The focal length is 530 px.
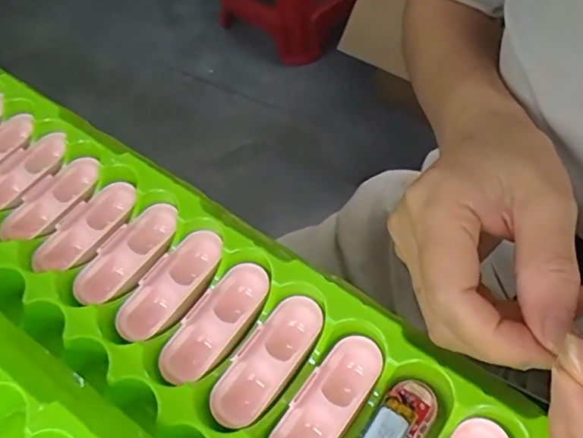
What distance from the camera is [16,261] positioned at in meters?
0.26

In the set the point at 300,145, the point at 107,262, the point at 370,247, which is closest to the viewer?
the point at 107,262

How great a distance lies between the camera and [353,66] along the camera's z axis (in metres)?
1.35

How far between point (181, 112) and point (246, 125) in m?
0.16

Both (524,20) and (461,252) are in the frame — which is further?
(524,20)

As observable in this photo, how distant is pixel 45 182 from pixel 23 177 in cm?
2.1

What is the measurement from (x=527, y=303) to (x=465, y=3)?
0.807 ft

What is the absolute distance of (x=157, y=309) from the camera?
0.26m

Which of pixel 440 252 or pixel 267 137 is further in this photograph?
pixel 267 137

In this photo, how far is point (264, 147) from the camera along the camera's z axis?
130.1 centimetres

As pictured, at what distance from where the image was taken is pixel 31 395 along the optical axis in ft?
0.66

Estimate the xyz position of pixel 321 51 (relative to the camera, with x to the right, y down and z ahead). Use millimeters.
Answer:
(82, -456, 1435)

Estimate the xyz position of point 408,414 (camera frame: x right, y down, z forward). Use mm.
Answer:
(46, 76, 204)

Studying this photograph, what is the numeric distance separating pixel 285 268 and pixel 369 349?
52 mm

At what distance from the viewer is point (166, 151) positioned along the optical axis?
124.5cm

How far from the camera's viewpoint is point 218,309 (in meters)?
0.25

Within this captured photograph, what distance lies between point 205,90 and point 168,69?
0.394 feet

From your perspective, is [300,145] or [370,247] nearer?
[370,247]

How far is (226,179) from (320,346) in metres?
1.06

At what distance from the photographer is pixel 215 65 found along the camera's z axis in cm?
144.4

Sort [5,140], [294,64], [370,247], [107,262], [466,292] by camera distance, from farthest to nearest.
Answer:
[294,64], [370,247], [5,140], [107,262], [466,292]

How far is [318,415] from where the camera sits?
0.22m

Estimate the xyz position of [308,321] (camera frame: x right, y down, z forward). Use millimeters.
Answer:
(8, 47, 244)
